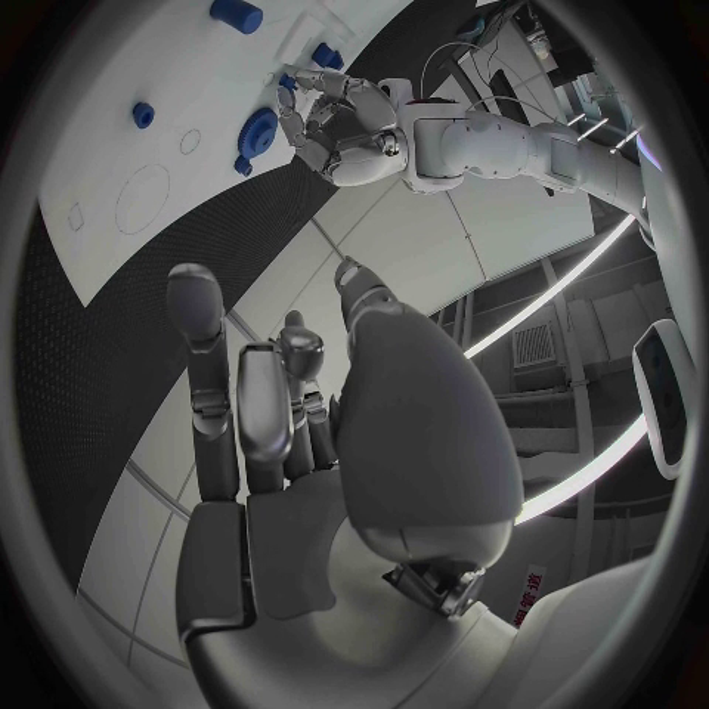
* **the spot at (290, 195) to the spot at (188, 452) dist (cm):** 132.7
* **far object the spot at (188, 452) vs the spot at (476, 325):** spot at (476, 325)
* **far object the spot at (251, 194) vs the spot at (287, 265):** spot at (287, 265)
* **range the spot at (287, 265) to the spot at (476, 325) (cm):** 333.7
* **the spot at (201, 201) distance to camera (cm):** 18.9
* **the spot at (284, 305)/the spot at (290, 195) farther from lens:** spot at (284, 305)
* **the spot at (251, 194) → the spot at (201, 201) length (cm):** 15.0
